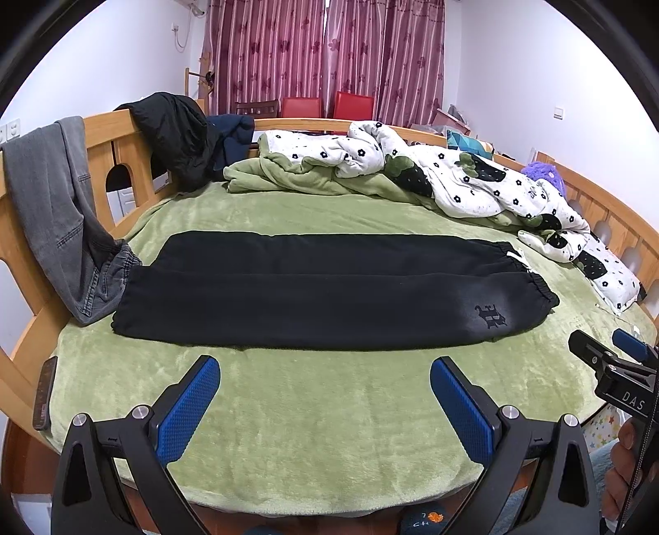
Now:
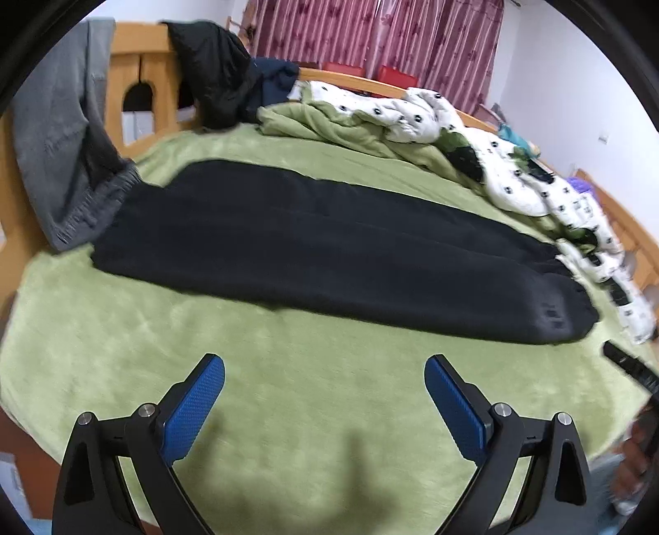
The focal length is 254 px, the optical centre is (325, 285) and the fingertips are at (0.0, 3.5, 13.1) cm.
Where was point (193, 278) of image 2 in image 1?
[189, 335]
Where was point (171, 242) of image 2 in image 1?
[169, 311]
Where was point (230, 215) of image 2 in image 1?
[206, 284]
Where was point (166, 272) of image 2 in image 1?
[170, 332]
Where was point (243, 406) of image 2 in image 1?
[232, 422]
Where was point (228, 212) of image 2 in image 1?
[205, 281]
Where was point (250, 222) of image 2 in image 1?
[221, 288]
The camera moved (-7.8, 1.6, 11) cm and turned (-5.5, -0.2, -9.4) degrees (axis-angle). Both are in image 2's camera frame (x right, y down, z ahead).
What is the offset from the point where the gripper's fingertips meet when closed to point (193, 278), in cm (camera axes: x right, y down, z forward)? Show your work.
Match in image 1: (189, 335)
Lens distortion: too large to triangulate
Estimated depth: about 23.0 cm
Right of the camera: about -13.3 cm
Down from the camera: about -0.7 cm
From the fingertips = (right, down, depth) - fingertips = (-13.3, -0.7, 23.0) - (0.0, 3.5, 13.1) = (-13.3, -4.2, 9.9) cm
Between the fingers? no
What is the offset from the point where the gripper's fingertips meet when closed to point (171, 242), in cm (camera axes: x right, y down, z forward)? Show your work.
Match in image 1: (169, 311)
Lens distortion: too large to triangulate
Estimated depth: about 25.1 cm
Right of the camera: about -17.7 cm
Down from the camera: about -4.9 cm
From the fingertips = (right, down, depth) - fingertips = (-17.7, -4.9, 25.1) - (0.0, 3.5, 13.1) = (-17.7, -8.4, 12.0) cm
Between the fingers? no
